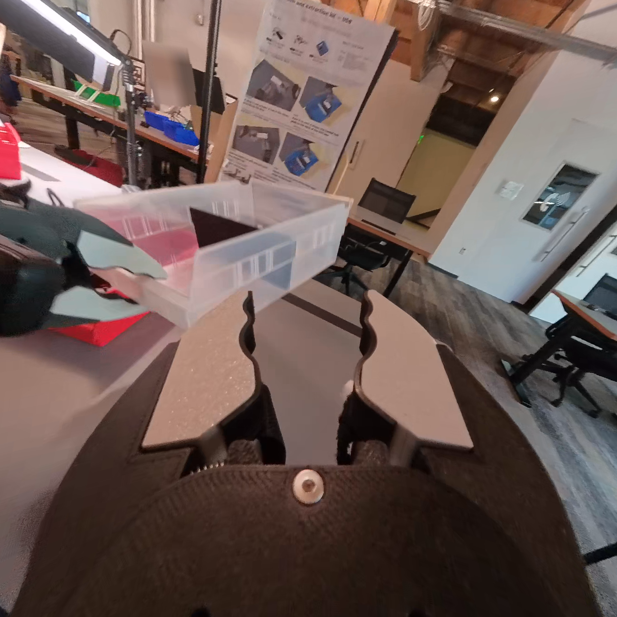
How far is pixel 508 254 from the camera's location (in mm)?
4087

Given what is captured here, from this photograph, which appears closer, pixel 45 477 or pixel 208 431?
pixel 208 431

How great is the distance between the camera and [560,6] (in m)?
3.246

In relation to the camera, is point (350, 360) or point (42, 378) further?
point (350, 360)

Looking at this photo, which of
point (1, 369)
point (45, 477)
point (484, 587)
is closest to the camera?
point (484, 587)

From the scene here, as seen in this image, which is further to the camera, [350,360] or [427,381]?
[350,360]

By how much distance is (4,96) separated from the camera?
3.034 meters

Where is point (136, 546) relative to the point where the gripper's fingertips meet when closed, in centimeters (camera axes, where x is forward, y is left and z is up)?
(-10.2, 2.8, -4.7)

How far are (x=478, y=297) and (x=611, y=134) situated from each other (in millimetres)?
2433

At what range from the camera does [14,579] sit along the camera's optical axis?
0.655 ft

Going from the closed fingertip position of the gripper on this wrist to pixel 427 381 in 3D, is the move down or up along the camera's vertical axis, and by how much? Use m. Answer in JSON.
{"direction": "down", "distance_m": 0.030}

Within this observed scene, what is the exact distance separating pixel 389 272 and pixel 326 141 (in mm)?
3222

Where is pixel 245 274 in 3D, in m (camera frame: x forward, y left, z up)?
(0.251, 0.061, 0.033)

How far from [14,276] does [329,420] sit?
39.4 centimetres

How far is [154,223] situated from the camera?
34.8cm

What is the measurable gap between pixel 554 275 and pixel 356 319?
4.964 meters

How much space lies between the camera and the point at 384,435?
68 millimetres

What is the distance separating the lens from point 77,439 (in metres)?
0.285

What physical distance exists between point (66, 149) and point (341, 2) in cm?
556.8

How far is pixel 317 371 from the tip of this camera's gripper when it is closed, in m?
0.379

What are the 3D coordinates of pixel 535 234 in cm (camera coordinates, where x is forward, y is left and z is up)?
(387.8, -340.1, 110.5)

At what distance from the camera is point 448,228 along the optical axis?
4.314 m

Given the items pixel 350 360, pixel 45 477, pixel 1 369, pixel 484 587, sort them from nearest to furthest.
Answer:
pixel 484 587 < pixel 45 477 < pixel 1 369 < pixel 350 360

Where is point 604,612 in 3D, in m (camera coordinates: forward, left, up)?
(1.001, -1.146, -1.174)

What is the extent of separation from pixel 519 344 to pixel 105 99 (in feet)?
15.957

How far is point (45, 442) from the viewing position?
0.274m

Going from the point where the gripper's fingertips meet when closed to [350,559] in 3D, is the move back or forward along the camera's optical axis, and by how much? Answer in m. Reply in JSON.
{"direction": "back", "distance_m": 0.103}
